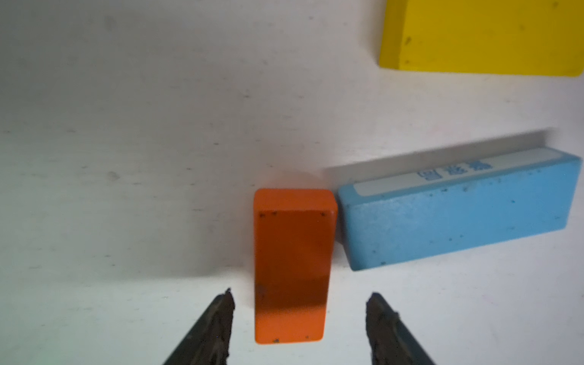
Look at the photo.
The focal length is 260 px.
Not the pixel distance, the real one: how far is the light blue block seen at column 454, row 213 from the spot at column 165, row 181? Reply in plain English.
A straight line from the light blue block seen at column 454, row 213 to the spot at column 165, row 181 would be 108 millimetres long.

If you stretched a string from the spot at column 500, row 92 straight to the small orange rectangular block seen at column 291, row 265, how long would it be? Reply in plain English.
The actual distance between the spot at column 500, row 92 and the small orange rectangular block seen at column 291, row 265 is close to 97 millimetres.

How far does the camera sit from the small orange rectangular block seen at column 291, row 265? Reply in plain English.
From the viewpoint of this photo, the small orange rectangular block seen at column 291, row 265 is 97 millimetres away.

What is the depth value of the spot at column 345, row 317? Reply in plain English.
The photo places the spot at column 345, row 317 at a depth of 132 millimetres.

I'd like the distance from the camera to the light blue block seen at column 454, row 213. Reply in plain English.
In this image, the depth of the light blue block seen at column 454, row 213 is roughly 95 millimetres.

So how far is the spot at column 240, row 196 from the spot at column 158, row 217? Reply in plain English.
The distance from the spot at column 240, row 196 to the spot at column 158, row 217 is 33 millimetres.

